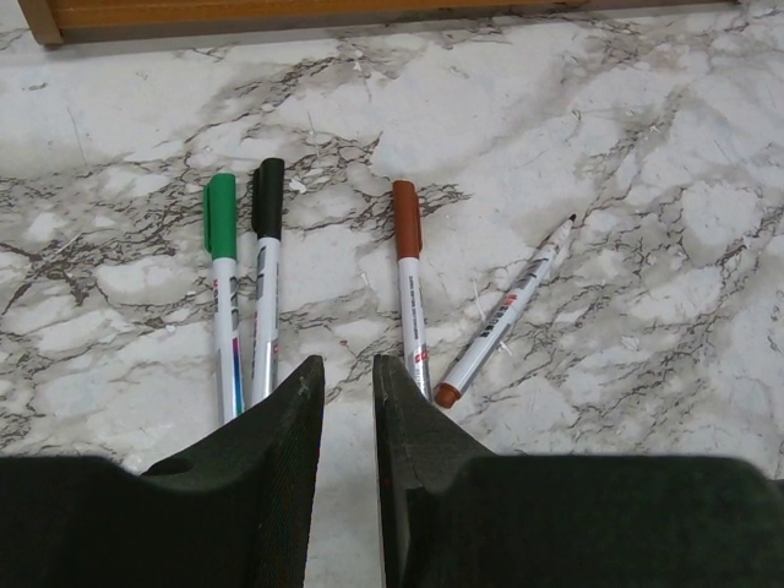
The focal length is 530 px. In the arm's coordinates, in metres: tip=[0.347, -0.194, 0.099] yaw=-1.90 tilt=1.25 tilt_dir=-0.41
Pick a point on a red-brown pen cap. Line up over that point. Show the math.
Red-brown pen cap: at (403, 192)
Spot straight below the gripper: (305, 414)
Gap right in the picture ≈ 0.042 m
Gap up in the picture ≈ 0.108 m
Picture right, in the arm's axes = (cos(yaw), sin(yaw)) = (cos(-1.90), sin(-1.90)) = (-0.323, -0.946)
Picture up, in the arm's axes = (-sin(yaw), cos(yaw)) = (0.946, -0.323)
Move = gap right × picture right + gap up × picture up = 0.042 × (-0.323, -0.946) + 0.108 × (0.946, -0.323) = (0.089, -0.075) m
Goal = tip + move = (0.347, -0.194) + (0.089, -0.075) = (0.436, -0.269) m
Distance to move = √(0.089² + (-0.075)²) = 0.116 m
Lined up to begin with (within 0.02 m)? 0.116 ≥ 0.02, so no
